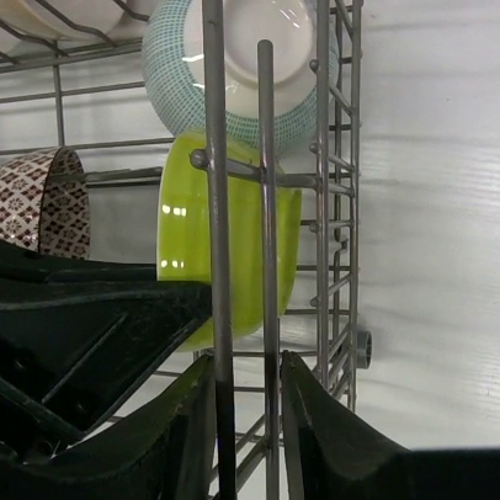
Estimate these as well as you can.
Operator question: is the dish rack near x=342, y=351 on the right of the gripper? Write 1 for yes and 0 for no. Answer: 1
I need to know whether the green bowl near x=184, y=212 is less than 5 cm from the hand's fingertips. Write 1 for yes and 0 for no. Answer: 0
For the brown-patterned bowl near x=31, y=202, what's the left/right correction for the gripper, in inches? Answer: left 4.8
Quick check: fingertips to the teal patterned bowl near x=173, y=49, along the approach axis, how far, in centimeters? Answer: 17.5
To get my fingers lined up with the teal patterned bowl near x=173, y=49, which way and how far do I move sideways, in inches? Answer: left 1.6
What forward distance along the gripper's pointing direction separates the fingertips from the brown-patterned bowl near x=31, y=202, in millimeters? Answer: 127
